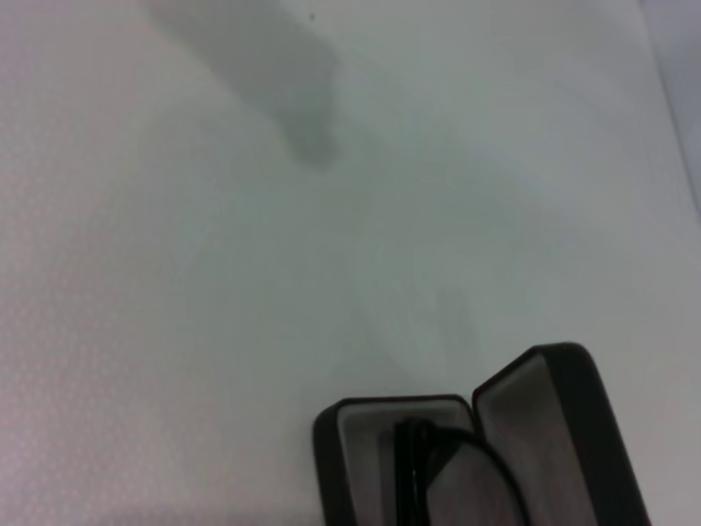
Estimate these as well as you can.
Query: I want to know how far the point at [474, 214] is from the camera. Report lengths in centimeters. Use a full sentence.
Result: The camera sees the point at [474, 214] at a depth of 27.6 cm.
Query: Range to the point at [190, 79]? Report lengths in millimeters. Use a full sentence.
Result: The point at [190, 79] has a depth from the camera of 210 mm.
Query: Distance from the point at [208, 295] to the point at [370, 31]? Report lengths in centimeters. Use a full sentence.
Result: The distance separating the point at [370, 31] and the point at [208, 295] is roughly 14.8 cm.
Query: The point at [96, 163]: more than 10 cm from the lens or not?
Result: Yes
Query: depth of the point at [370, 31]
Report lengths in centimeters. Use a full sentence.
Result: The point at [370, 31] is at a depth of 27.9 cm.
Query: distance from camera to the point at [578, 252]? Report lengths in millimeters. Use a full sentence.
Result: The point at [578, 252] sits 315 mm from the camera.
